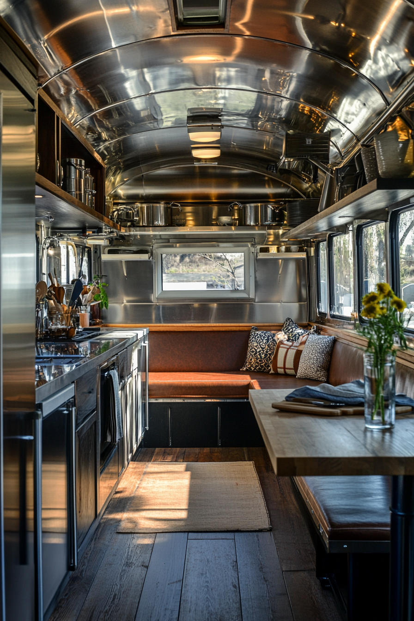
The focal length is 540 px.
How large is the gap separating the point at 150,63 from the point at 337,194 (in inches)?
65.6

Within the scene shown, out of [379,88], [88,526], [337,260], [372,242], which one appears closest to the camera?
[88,526]

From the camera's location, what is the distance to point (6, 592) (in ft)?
5.10

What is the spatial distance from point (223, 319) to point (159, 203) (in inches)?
56.4

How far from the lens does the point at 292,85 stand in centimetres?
361

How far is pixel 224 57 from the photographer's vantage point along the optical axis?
3285 mm

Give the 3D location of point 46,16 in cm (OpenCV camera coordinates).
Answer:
(-78, -142, 263)

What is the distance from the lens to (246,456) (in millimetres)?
4426

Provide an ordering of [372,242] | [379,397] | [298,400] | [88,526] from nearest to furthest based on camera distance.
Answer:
[379,397]
[298,400]
[88,526]
[372,242]

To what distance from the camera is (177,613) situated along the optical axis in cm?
225

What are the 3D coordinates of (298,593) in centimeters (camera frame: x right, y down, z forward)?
(40, 125, 238)

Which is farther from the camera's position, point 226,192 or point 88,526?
point 226,192

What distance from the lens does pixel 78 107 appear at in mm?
3855

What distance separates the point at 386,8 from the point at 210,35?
96 centimetres

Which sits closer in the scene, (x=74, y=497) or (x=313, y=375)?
(x=74, y=497)

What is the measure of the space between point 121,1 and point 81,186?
1.23 meters

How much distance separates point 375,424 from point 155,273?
434 cm

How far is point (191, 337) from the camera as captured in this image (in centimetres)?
560

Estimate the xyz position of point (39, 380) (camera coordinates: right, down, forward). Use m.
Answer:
(-0.63, 0.26, 2.02)

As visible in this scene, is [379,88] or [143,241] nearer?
[379,88]

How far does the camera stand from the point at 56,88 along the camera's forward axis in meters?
3.44

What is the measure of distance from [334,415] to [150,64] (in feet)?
8.17

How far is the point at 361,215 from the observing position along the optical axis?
3.71 metres
